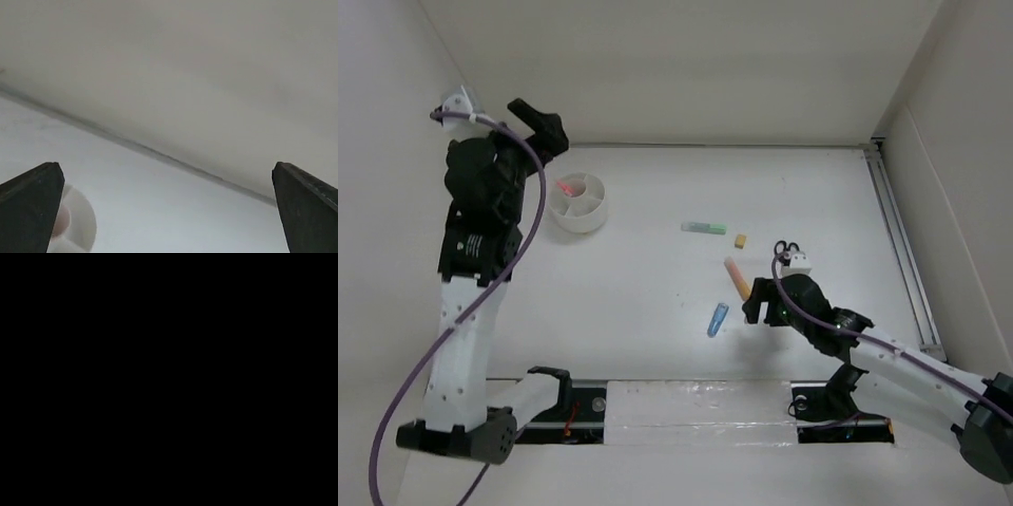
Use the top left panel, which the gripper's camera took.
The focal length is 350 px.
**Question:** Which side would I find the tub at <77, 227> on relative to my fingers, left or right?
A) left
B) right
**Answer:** A) left

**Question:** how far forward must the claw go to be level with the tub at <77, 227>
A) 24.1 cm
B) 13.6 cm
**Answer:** B) 13.6 cm

